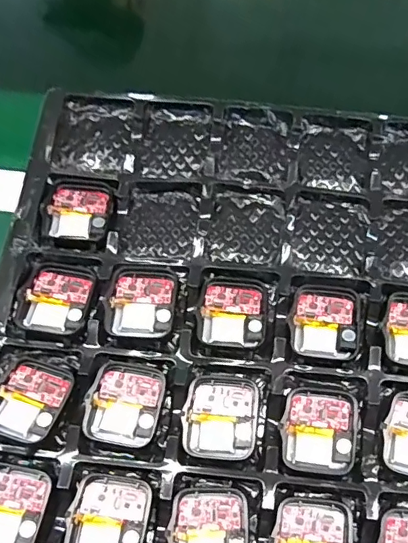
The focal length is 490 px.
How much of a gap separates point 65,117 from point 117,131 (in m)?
0.034

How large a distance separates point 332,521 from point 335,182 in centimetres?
20.0

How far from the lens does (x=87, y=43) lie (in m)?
1.299

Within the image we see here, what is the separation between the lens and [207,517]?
221 mm

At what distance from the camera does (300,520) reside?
0.219m

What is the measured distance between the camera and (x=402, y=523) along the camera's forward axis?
0.211 meters

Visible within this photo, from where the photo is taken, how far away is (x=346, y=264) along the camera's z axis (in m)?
0.288

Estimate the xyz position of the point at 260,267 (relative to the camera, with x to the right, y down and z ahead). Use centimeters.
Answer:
(3.3, -0.1, 28.8)

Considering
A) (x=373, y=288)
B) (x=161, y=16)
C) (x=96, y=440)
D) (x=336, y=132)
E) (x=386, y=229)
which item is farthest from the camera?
(x=161, y=16)

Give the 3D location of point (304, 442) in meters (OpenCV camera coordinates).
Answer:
(0.051, 0.087, 0.236)

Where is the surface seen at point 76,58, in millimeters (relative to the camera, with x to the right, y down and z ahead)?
(-294, -486, 1325)

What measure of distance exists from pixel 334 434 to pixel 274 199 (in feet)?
0.482

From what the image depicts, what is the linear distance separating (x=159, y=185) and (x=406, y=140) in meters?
0.158

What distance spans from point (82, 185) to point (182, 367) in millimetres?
134

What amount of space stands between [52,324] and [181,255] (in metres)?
0.081

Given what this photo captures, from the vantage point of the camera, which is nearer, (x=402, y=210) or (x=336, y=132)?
(x=402, y=210)

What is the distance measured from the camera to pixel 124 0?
1.254 m

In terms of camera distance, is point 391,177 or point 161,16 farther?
point 161,16

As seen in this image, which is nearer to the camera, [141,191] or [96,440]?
[96,440]

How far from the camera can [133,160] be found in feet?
1.088

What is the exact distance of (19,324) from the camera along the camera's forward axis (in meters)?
0.270

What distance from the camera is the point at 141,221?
0.311m

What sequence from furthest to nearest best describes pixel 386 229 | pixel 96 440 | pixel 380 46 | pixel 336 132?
pixel 380 46
pixel 336 132
pixel 386 229
pixel 96 440
